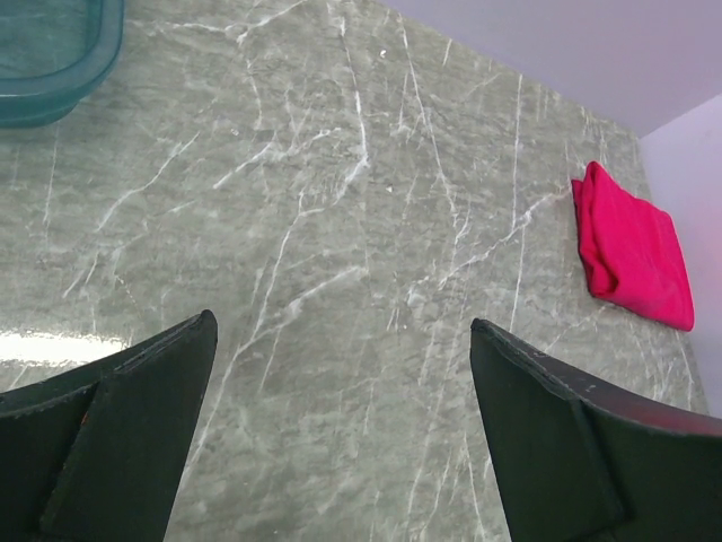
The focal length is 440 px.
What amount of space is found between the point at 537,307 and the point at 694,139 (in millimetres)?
546

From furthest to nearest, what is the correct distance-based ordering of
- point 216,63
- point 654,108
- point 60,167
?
point 654,108
point 216,63
point 60,167

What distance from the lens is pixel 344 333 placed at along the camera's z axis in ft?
1.379

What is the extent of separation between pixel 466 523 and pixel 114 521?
0.415 m

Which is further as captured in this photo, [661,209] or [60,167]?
[661,209]

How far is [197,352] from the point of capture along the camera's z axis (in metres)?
0.133

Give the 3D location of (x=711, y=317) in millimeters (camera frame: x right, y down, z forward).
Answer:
(595, 74, 739)

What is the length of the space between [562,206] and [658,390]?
1.011ft

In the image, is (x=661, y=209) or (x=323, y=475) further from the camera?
(x=661, y=209)

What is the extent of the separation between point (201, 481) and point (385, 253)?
272 mm

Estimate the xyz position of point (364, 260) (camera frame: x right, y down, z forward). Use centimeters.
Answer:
(0.6, -1.4, 45.8)

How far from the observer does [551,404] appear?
0.283 ft

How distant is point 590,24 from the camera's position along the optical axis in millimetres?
645

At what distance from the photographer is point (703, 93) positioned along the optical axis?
30.84 inches

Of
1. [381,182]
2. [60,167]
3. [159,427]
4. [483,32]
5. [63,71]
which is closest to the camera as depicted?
[159,427]

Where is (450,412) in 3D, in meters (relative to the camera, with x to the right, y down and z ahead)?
(0.094, 0.142, 0.453)

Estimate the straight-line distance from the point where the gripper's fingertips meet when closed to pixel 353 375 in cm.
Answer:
27.4

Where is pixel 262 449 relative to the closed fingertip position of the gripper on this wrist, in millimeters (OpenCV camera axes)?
(-72, 123, 203)

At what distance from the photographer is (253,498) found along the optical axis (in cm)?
33.9

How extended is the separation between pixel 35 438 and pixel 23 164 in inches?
13.77

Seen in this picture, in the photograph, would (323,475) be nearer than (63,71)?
No

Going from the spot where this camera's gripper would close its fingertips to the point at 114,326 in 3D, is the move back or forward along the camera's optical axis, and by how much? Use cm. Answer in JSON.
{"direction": "forward", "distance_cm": 17.8}

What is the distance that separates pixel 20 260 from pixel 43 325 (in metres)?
0.050

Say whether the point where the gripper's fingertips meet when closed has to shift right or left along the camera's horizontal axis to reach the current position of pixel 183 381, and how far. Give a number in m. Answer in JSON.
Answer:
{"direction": "left", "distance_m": 0.043}

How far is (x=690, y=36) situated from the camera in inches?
26.40

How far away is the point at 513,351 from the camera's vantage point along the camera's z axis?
110 millimetres

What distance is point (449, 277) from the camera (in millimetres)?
508
